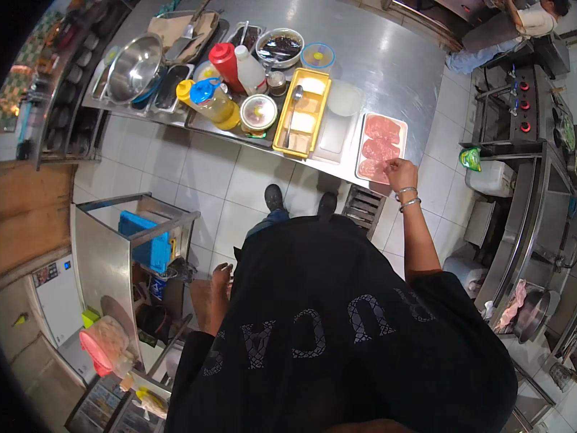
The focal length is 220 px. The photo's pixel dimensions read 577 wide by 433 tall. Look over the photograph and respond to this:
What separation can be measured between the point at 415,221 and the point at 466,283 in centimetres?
119.0

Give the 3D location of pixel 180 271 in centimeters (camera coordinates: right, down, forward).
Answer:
(-75.8, 37.2, 137.9)

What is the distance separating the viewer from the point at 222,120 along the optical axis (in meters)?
0.55

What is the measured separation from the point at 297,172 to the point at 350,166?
779 mm

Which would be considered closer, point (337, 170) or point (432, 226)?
point (337, 170)

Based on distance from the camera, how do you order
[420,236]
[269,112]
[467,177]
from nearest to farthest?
[420,236] < [269,112] < [467,177]

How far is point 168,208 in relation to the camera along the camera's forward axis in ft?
4.66

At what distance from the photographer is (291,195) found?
1458 millimetres

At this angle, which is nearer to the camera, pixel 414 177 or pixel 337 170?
pixel 414 177

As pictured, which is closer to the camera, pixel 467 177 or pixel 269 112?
pixel 269 112

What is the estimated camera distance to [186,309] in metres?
1.62

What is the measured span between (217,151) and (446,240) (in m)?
1.79

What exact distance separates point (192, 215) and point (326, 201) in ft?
2.88

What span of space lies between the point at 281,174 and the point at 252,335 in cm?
122.8

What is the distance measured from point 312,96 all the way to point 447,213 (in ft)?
4.59

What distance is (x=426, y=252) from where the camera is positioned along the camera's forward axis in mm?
426

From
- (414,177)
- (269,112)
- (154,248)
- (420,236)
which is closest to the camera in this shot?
(420,236)

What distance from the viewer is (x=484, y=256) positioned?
3.851ft

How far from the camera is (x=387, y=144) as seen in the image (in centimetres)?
60.7

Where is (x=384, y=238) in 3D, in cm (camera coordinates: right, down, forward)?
(64.9, 14.7, 139.8)

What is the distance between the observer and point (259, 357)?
0.687 ft

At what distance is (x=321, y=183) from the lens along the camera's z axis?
140.4cm

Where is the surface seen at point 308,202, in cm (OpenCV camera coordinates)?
(13.1, -9.2, 144.2)
